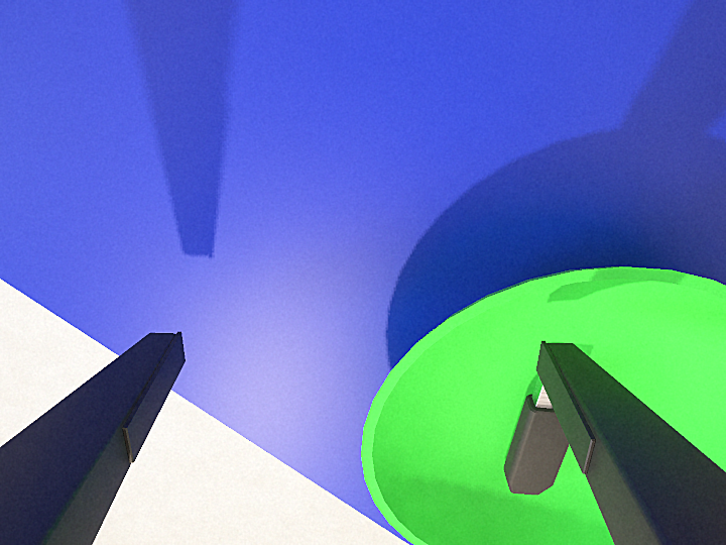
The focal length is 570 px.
Euclidean the surface at <35, 43>–the plug at <535, 446>: 163mm
distance between the bowl at <490, 375> and the surface at <104, 349>: 1023mm
farther item, the plug at <535, 446> vs the surface at <663, 210>: The plug at <535, 446>
the bowl at <490, 375> depth: 164mm
the surface at <163, 454> camera depth: 1183mm
sensor-to-surface at <255, 401> distance: 176mm
